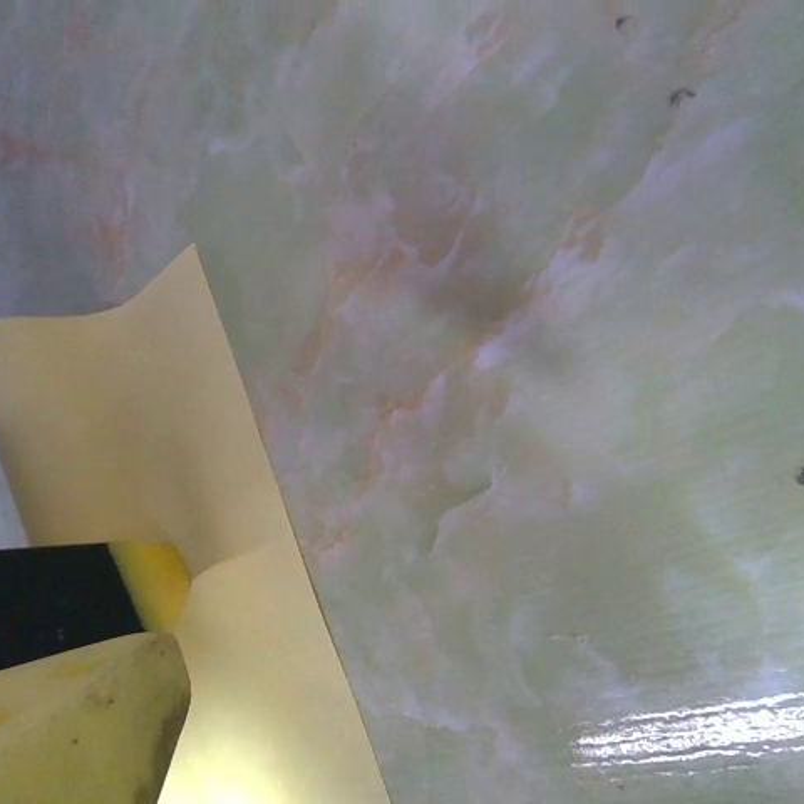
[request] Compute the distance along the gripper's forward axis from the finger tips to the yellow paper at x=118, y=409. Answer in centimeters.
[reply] 14.3 cm
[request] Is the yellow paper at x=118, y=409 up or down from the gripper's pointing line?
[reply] down
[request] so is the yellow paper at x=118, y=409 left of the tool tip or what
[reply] yes
